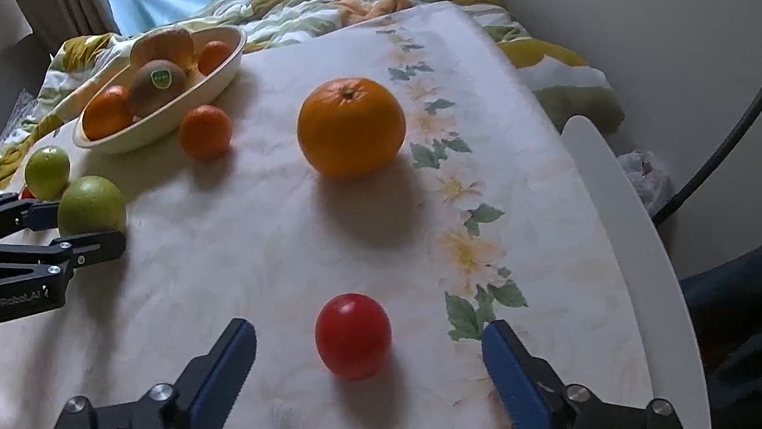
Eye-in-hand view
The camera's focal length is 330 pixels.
How wide is the red tomato at column 352, row 326, for grasping purposes (inches)? Roughly is fine.
1 in
Which one is farther, camera-wise: the kiwi at column 160, row 79 or the red tomato at column 352, row 326?
Options: the kiwi | the red tomato
the kiwi
I want to know how far the white bowl is from the camera.
Options: 8 in | 5 in
8 in
Report the point-to-point distance between the red tomato at column 352, row 326 and the white bowl at column 145, row 131.
Options: 9 in | 27 in | 12 in | 18 in
9 in
